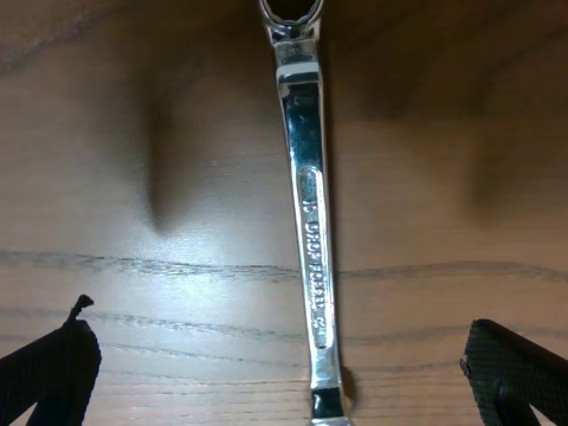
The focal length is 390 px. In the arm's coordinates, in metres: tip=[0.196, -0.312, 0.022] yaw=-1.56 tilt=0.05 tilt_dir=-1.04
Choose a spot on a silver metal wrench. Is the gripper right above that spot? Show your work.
Silver metal wrench: pixel (294, 34)
Going straight down, the gripper lands at: (273, 275)
Offset right in the picture ≈ 0.004 m
Offset up in the picture ≈ 0.072 m
Picture right, in the arm's axes = (cos(yaw), sin(yaw)) = (cos(-1.56), sin(-1.56)) = (0.011, -1.000)
Picture up, in the arm's axes = (-sin(yaw), cos(yaw)) = (1.000, 0.011)
Move = offset right × picture right + offset up × picture up = 0.004 × (0.011, -1.000) + 0.072 × (1.000, 0.011) = (0.072, -0.003) m
New position = tip + move = (0.196, -0.312) + (0.072, -0.003) = (0.268, -0.315) m
Length of the move = √(0.072² + (-0.003)²) = 0.072 m
Lined up (within 0.02 m)? 0.072 ≥ 0.02, so no
